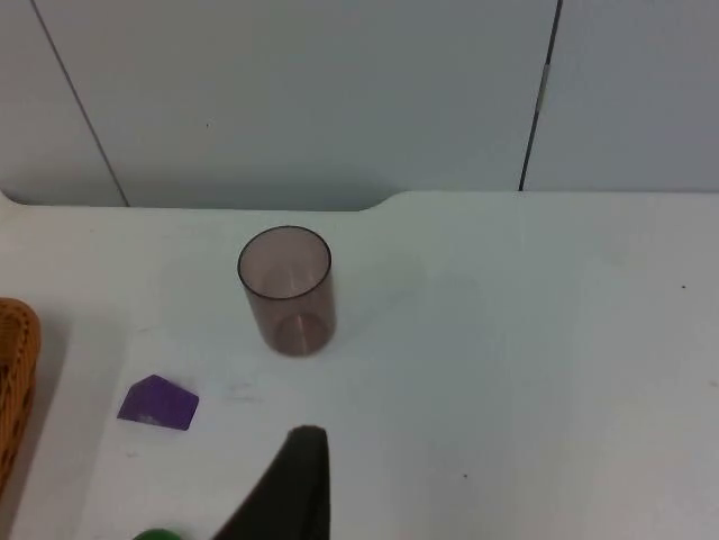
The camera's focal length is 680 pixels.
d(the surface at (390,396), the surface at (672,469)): 21.1 centimetres
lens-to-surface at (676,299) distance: 59.1 centimetres
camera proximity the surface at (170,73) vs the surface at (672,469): The surface at (672,469)
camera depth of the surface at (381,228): 65.9 centimetres
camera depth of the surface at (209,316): 60.5 centimetres
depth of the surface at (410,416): 53.6 centimetres
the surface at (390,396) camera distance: 54.7 centimetres
